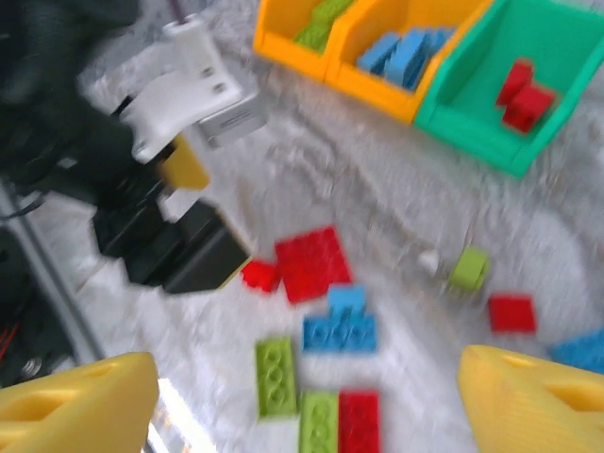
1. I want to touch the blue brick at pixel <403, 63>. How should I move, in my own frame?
108 millimetres to the right, then 63 millimetres up, then 362 millimetres forward
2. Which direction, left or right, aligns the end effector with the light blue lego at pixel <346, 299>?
right
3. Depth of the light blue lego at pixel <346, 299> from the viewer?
around 319 millimetres
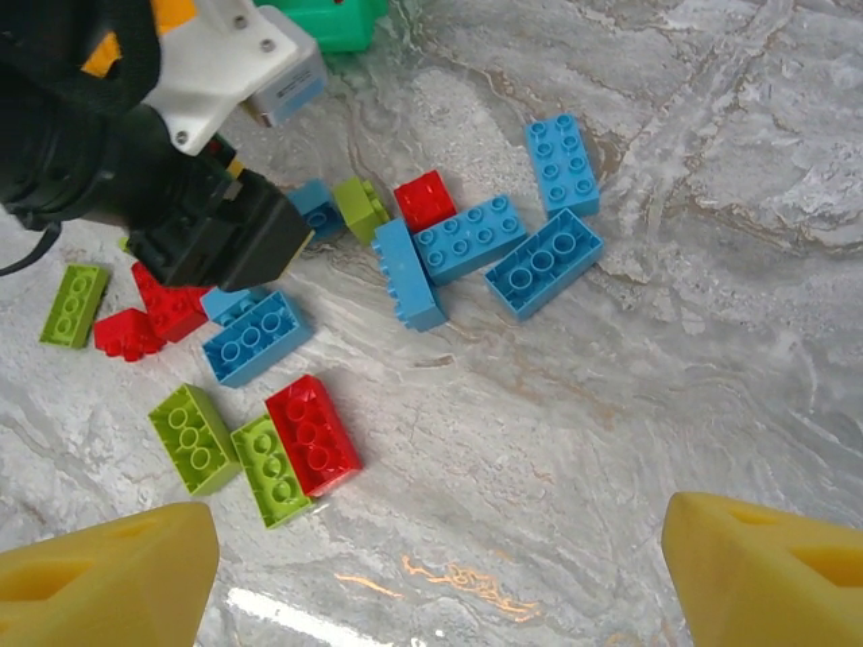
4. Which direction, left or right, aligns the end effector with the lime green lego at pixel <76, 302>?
left
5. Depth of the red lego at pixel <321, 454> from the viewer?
around 305 millimetres
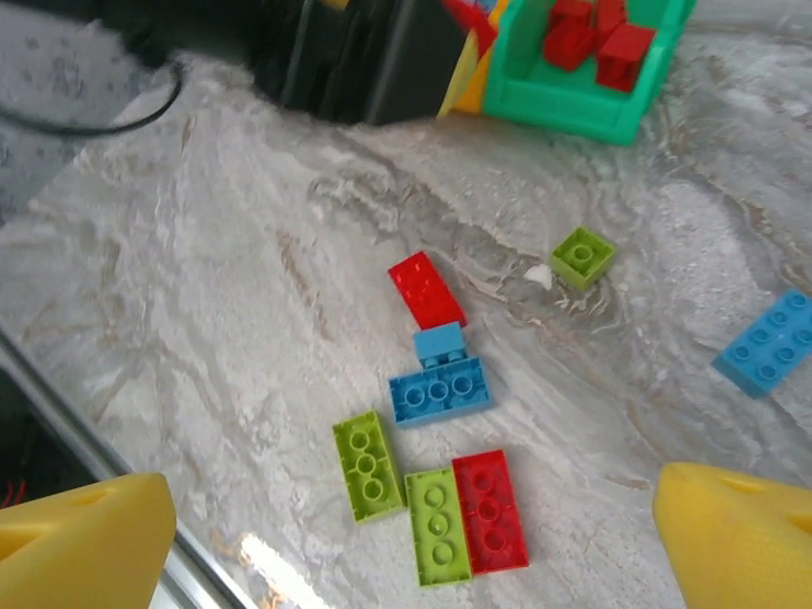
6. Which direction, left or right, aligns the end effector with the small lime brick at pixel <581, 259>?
right
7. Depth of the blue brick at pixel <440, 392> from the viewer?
around 329 millimetres
